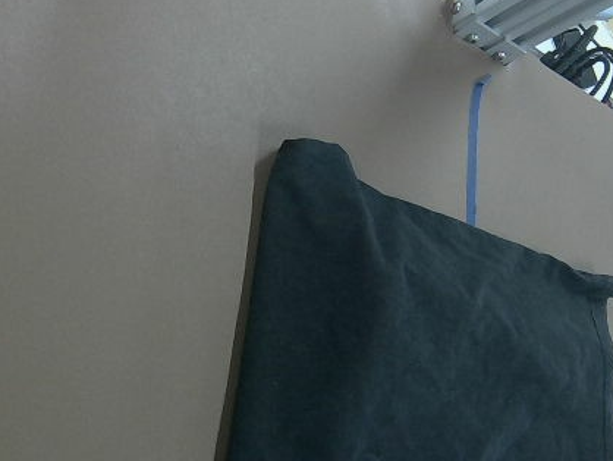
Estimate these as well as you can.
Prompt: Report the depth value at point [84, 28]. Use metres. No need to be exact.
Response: I'd say 0.35 m.

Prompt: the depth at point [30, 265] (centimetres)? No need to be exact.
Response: Its depth is about 31 cm.

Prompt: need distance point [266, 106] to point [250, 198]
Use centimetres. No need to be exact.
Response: Looks like 6 cm.

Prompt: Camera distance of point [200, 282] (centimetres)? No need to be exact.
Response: Around 36 cm.

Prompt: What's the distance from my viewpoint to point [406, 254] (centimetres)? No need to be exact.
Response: Approximately 43 cm.

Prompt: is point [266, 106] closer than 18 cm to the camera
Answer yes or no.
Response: no

